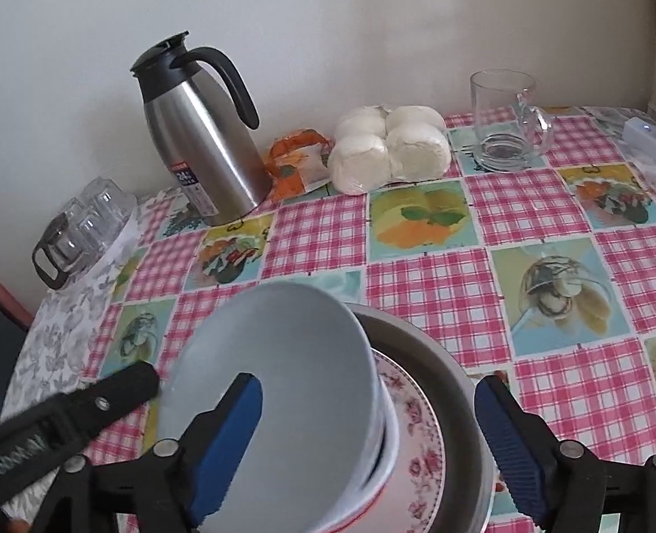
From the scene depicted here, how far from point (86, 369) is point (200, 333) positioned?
395 mm

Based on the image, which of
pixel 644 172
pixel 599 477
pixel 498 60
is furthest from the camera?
pixel 498 60

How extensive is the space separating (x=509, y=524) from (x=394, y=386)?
0.135 m

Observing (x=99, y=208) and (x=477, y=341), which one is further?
(x=99, y=208)

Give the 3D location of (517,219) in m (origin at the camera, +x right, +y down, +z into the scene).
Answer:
(0.200, -0.052, 0.329)

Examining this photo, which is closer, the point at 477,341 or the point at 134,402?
the point at 134,402

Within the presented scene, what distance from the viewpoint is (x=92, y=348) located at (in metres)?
0.432

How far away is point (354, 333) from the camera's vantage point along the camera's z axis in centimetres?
12.4

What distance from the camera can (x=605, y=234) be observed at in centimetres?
27.9

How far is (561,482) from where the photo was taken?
2.10 inches

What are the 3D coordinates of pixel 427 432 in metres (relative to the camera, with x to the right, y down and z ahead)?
(0.059, 0.102, 0.190)

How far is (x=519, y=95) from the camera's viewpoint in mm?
309

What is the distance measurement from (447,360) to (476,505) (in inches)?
3.76

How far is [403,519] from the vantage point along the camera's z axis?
16.7 centimetres

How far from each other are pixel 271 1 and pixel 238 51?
103 mm

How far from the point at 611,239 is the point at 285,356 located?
34.2cm

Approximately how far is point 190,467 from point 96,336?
49.9cm

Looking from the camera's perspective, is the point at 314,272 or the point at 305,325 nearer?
the point at 305,325

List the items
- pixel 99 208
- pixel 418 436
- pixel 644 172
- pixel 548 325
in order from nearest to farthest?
pixel 418 436 < pixel 548 325 < pixel 644 172 < pixel 99 208

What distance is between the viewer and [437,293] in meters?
0.309

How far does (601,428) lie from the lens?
0.587ft

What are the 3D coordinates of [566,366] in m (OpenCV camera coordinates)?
(0.189, 0.079, 0.222)

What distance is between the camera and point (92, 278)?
1.846 ft
